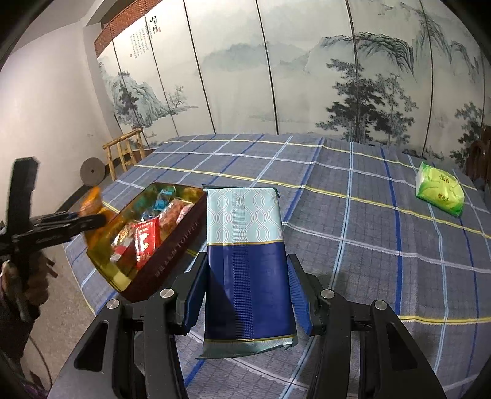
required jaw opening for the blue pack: 4.6 cm
